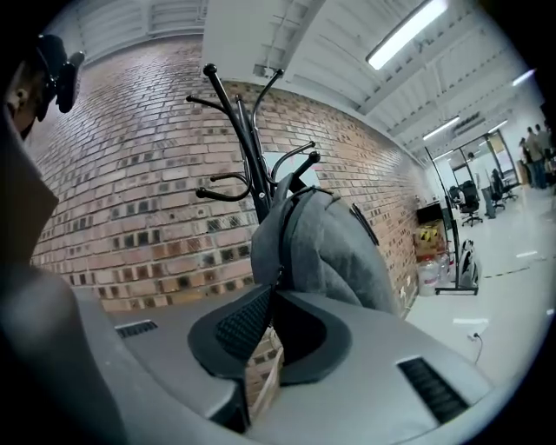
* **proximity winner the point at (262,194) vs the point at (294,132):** the point at (262,194)
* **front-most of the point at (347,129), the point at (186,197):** the point at (186,197)
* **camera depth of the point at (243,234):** 19.6 inches
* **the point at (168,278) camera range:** 14.3 inches
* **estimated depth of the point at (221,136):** 21.7 inches
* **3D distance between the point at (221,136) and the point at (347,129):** 47.2 inches
